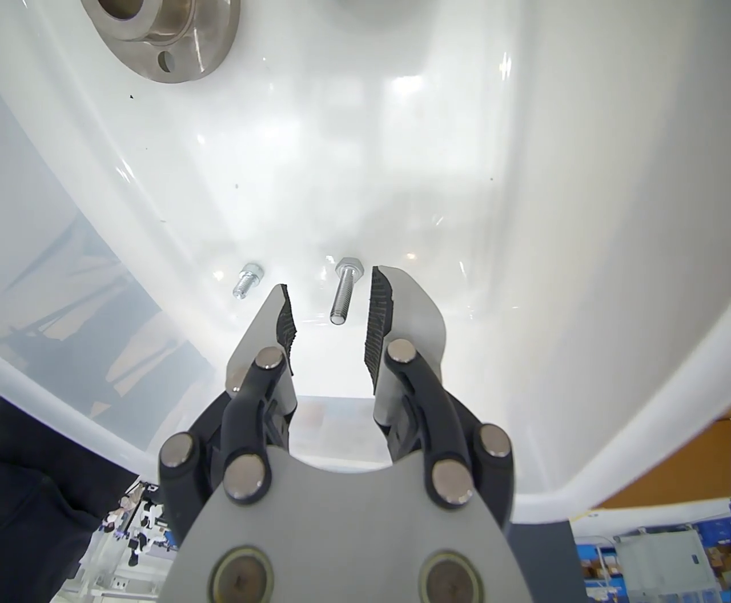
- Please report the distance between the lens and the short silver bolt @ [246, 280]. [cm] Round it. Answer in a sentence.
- The camera sees the short silver bolt @ [246, 280] at a depth of 16 cm.
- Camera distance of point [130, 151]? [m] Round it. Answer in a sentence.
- Seen from the camera, point [130, 151] lies at a depth of 0.12 m.
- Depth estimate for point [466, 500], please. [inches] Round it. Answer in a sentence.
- The distance between the lens and point [466, 500] is 2 in.
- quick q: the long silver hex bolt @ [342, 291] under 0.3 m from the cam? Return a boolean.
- true
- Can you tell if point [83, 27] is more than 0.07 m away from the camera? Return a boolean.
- true
